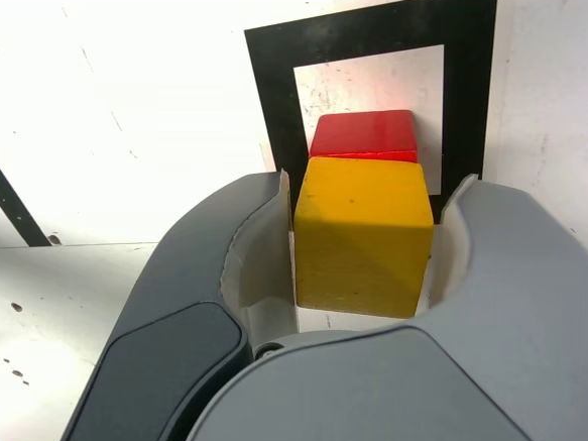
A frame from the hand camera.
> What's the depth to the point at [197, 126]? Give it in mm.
roughly 193mm
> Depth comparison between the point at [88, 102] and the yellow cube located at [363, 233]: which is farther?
the point at [88, 102]
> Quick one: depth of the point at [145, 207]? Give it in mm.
roughly 229mm
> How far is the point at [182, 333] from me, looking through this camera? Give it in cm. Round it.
roughly 7cm
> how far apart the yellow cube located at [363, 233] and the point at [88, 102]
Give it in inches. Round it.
roughly 6in
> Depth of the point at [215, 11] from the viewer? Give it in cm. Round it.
roughly 16cm
